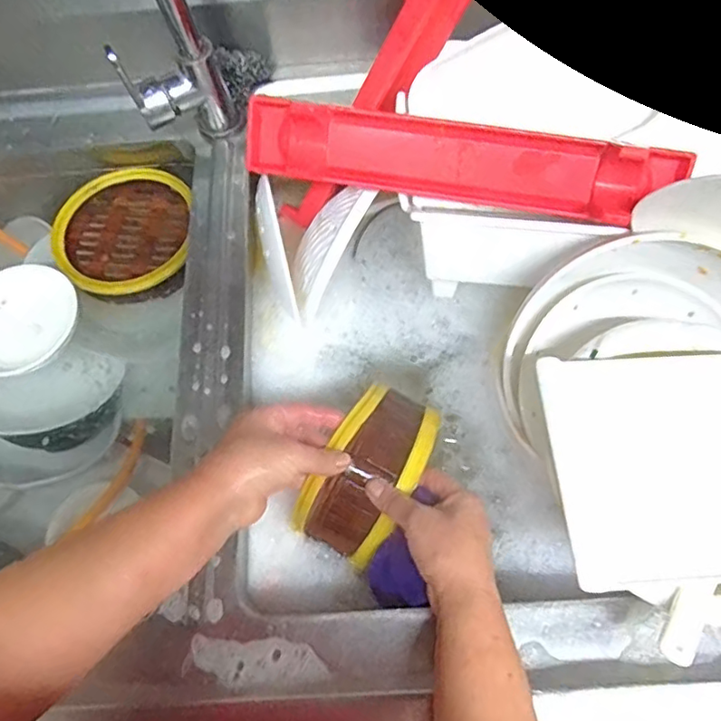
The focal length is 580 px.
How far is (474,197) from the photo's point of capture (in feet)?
1.815

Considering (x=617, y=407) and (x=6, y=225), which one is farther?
(x=6, y=225)

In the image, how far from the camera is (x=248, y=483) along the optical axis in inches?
16.52

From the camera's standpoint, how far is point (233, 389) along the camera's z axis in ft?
1.761

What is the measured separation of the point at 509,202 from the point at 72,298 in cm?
46.5

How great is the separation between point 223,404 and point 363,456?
14.4 centimetres

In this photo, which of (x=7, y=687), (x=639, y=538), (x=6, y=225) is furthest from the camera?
(x=6, y=225)

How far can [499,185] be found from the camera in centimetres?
54.2

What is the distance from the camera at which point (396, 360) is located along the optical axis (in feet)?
1.984

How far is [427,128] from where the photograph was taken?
538 mm

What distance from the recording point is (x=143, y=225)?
674 mm

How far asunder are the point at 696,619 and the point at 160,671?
1.283 feet

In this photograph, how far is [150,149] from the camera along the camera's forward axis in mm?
676

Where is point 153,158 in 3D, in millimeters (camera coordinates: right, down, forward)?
(-243, -237, 687)

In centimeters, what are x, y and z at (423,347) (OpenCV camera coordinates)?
(6.5, -1.4, 60.6)

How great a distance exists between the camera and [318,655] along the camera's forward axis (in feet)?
1.451

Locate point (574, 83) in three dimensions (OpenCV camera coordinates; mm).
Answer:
(198, -255, 539)

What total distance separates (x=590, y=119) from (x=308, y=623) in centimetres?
50.7

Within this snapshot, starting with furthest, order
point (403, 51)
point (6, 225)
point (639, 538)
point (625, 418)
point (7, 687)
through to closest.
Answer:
1. point (6, 225)
2. point (403, 51)
3. point (625, 418)
4. point (639, 538)
5. point (7, 687)

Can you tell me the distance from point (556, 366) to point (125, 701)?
1.368 ft

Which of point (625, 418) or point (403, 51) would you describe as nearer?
point (625, 418)

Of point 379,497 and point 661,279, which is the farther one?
point 661,279

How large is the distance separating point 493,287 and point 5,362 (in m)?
0.517
